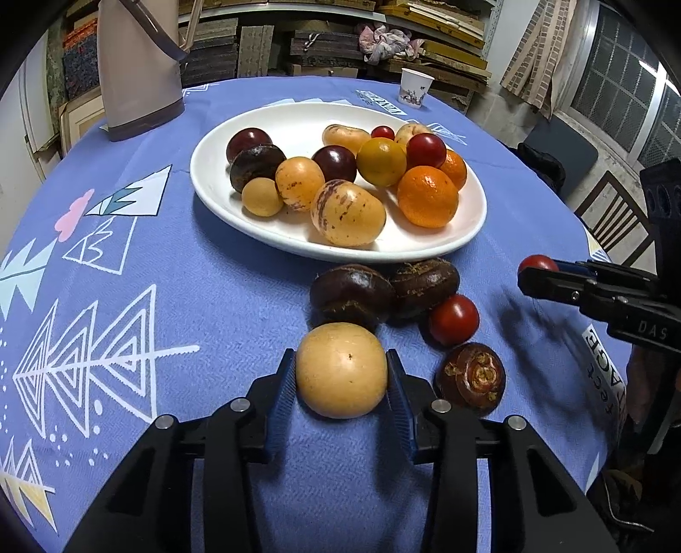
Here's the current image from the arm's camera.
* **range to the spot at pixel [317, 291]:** 123 mm
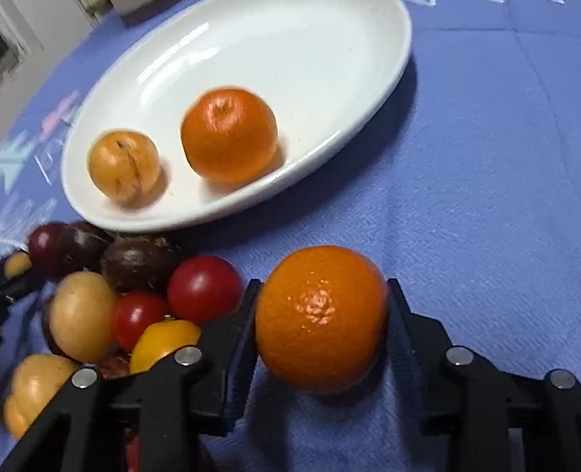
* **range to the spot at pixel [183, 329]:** 123 mm
